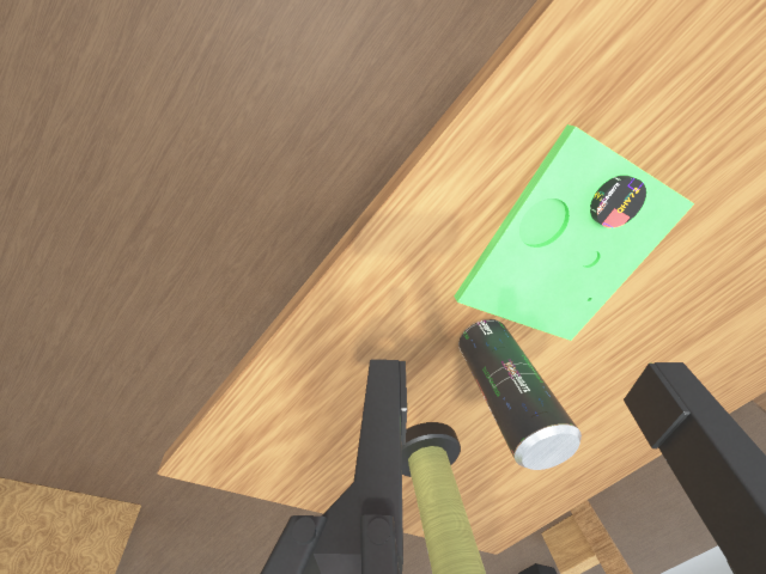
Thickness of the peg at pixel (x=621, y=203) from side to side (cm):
4.2 cm
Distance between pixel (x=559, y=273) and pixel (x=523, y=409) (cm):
13.7 cm
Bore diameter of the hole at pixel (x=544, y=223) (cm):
4.5 cm
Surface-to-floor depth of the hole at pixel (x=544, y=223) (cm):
0.6 cm
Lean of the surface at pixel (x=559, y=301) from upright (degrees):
90°
